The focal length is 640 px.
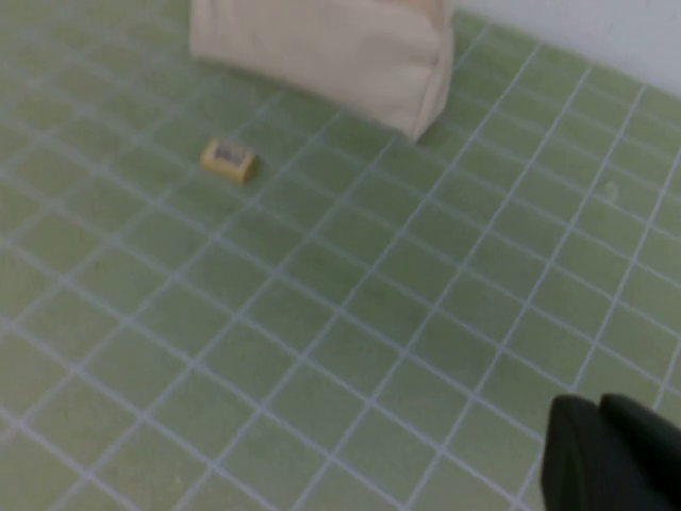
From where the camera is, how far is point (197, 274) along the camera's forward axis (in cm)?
40.1

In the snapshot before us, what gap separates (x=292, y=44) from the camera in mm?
447

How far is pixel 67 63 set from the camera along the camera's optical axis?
479 mm

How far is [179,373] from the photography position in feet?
1.196

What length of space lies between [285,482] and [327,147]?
0.241 m

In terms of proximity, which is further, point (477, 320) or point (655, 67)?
point (655, 67)

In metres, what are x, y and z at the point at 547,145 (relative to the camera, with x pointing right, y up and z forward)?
(0.162, 0.097, 0.505)

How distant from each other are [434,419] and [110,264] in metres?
0.217

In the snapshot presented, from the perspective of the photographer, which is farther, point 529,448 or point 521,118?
point 521,118

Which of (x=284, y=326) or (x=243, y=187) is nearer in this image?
(x=284, y=326)

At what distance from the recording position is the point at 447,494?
35.0 centimetres

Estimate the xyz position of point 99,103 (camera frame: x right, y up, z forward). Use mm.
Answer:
(-170, 118, 463)

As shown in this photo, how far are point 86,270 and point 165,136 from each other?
120 millimetres

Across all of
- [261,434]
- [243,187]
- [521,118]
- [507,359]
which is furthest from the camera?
[521,118]

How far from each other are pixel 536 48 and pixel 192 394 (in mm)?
422

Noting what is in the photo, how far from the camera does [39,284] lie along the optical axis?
15.12 inches

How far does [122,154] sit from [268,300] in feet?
0.501

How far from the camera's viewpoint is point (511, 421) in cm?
37.6

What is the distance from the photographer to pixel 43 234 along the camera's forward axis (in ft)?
1.324

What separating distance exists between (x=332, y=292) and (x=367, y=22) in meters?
0.172

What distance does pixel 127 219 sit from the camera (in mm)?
418

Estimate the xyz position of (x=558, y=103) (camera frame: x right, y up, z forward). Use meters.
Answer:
(0.180, 0.136, 0.532)

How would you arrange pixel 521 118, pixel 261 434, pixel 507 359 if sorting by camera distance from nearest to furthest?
1. pixel 261 434
2. pixel 507 359
3. pixel 521 118
